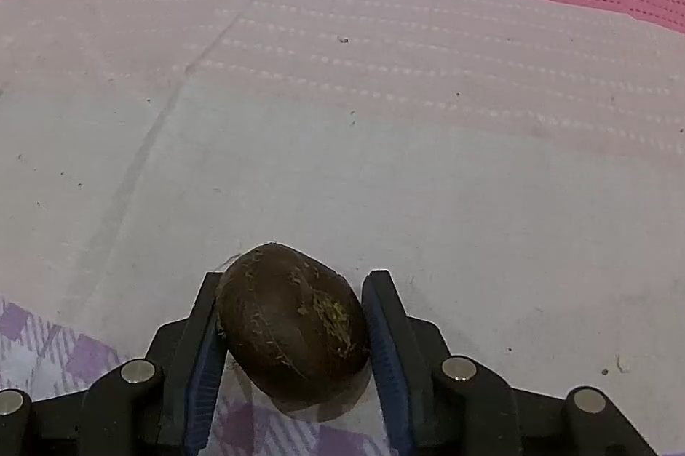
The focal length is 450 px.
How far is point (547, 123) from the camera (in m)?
0.16
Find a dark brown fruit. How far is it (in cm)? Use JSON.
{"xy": [294, 321], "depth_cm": 9.2}
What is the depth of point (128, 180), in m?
0.17
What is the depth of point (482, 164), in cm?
15.5
